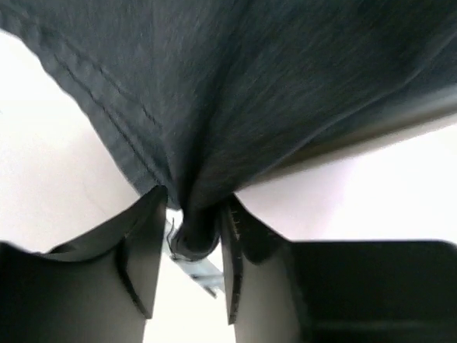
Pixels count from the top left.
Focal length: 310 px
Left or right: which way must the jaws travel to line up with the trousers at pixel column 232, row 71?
Right.
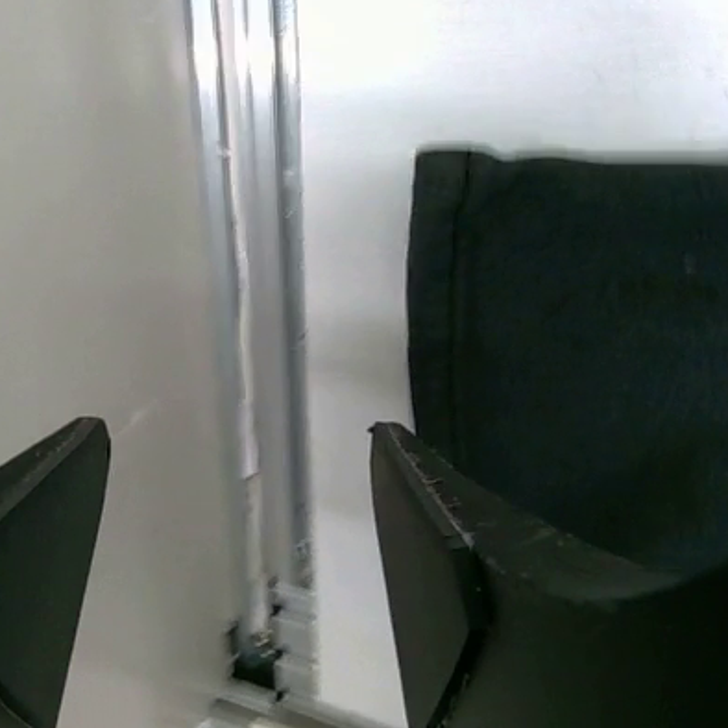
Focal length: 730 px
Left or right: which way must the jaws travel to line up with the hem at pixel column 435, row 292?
Right.
